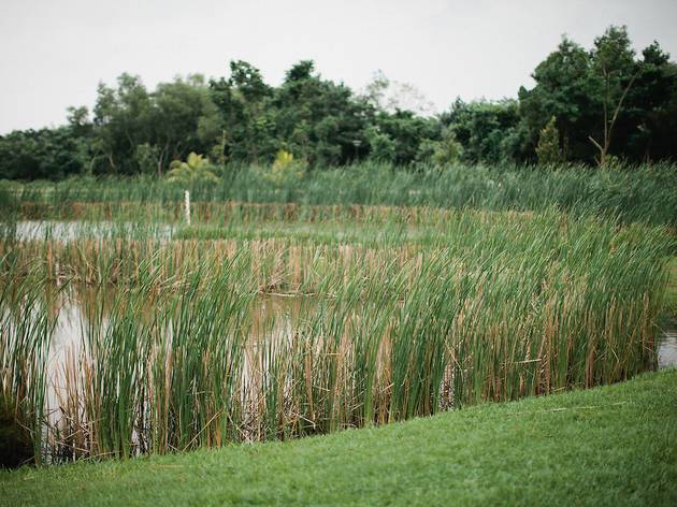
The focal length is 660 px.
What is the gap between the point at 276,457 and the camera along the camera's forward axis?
3.53 m

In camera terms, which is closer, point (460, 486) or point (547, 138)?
point (460, 486)

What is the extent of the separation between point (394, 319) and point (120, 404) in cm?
183

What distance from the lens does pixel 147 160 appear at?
32125mm

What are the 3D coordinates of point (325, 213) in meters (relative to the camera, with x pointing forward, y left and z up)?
(12.61, 0.26, 0.77)

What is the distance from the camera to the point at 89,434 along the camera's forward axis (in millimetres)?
3949

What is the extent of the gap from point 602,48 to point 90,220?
2027cm

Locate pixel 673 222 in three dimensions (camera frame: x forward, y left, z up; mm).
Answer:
(11180, -5645, 516)

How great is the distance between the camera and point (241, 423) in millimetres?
4168

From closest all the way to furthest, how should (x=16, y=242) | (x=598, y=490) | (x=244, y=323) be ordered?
(x=598, y=490), (x=244, y=323), (x=16, y=242)

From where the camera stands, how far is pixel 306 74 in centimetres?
3016

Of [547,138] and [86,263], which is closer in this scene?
[86,263]

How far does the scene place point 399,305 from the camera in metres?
4.75

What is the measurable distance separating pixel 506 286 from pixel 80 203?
31.8 feet

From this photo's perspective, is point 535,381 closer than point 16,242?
Yes

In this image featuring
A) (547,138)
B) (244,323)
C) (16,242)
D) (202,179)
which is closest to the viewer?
(244,323)

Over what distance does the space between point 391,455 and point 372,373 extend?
898 millimetres

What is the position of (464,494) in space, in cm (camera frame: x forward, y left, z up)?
(294, -56, -107)

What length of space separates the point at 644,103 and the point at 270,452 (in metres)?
24.3

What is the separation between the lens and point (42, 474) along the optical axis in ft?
11.5

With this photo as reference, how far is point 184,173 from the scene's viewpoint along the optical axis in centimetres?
2341

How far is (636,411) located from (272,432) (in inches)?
86.3

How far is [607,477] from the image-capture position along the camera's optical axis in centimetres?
309
